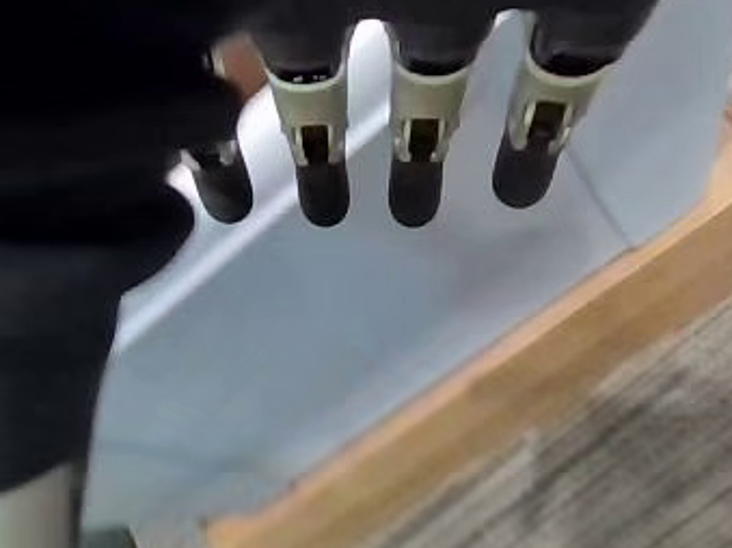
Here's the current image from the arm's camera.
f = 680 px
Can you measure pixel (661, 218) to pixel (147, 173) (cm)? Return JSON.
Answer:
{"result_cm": 44.7}
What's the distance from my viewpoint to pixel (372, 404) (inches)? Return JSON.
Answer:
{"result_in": 19.1}
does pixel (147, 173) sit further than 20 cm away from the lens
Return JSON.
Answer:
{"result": false}
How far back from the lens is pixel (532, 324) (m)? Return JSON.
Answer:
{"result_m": 0.492}
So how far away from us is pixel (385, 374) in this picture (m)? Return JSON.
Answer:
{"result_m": 0.453}
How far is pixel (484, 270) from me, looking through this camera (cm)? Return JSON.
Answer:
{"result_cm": 40.6}
